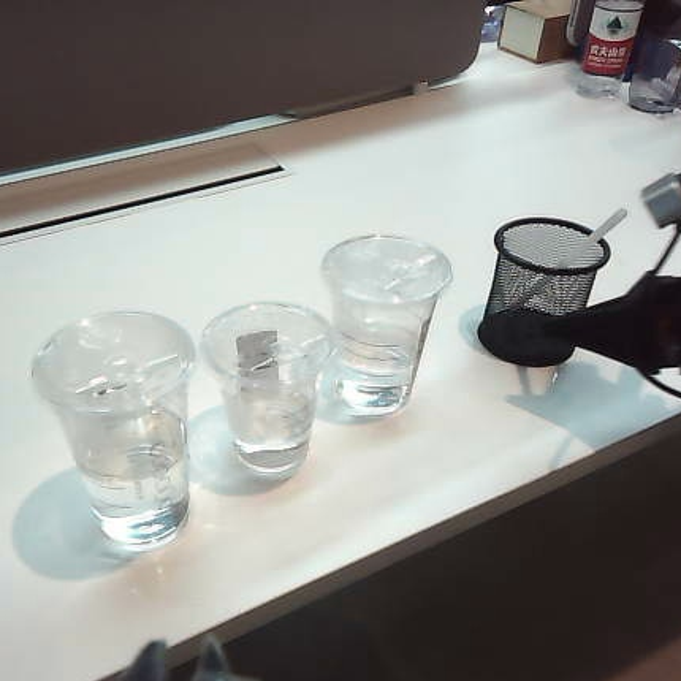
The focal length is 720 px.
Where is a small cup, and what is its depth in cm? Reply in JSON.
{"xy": [266, 352], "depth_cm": 49.4}
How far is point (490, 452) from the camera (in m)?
0.558
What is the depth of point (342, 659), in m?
1.185
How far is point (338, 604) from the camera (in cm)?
126.3
